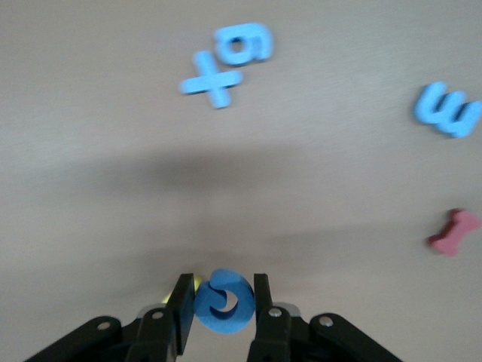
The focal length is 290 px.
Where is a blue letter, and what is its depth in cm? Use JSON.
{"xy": [224, 302], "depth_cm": 15.2}
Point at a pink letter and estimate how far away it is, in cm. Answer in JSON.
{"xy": [453, 233], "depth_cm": 19.7}
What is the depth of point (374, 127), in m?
0.197
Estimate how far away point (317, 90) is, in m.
0.196
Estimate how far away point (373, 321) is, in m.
0.220
